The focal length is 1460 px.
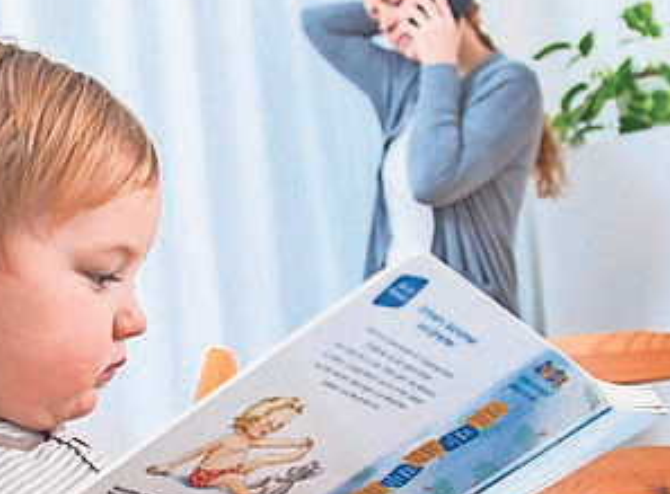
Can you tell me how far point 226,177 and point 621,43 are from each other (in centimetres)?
107

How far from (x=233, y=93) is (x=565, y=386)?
2.18 meters

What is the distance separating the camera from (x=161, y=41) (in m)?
2.75

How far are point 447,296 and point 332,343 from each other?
59 mm

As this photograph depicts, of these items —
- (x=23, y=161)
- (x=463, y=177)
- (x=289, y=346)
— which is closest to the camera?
(x=289, y=346)

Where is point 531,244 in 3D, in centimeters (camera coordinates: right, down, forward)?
(46, 0, 350)

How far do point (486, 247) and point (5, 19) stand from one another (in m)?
1.01

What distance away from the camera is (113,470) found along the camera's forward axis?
716mm

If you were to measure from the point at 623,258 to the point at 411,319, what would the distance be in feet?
8.25

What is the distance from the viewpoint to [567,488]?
5.98 ft

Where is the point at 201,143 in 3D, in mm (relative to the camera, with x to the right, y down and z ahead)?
(-254, -197, 2777)

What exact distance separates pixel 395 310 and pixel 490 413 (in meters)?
0.12

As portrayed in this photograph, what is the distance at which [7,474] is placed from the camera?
0.84 meters

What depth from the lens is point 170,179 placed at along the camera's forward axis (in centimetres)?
277

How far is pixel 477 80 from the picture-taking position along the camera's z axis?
2861 mm

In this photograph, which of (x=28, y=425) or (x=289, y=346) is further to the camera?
(x=28, y=425)

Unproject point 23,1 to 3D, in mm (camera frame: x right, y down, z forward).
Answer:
(-536, -424, 2492)

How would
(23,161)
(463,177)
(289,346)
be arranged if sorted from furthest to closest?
(463,177) → (23,161) → (289,346)

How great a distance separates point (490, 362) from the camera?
0.74 m

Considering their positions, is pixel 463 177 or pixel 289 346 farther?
pixel 463 177

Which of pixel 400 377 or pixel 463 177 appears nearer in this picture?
pixel 400 377

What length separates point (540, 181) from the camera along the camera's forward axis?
3.17m

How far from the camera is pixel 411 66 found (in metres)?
3.00
